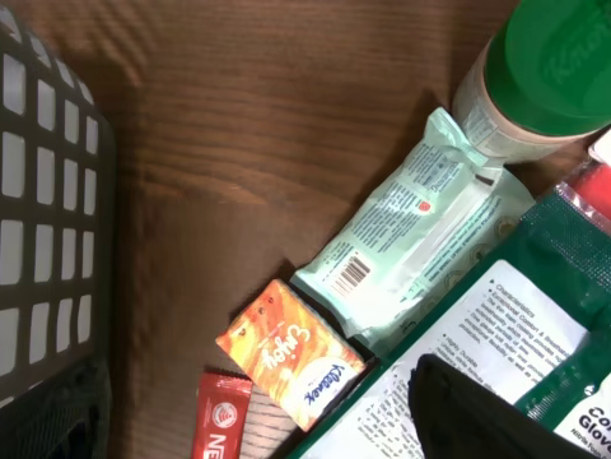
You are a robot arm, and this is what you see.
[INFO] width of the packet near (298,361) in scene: 7 centimetres
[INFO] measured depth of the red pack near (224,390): 27 centimetres
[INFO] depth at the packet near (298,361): 24 centimetres
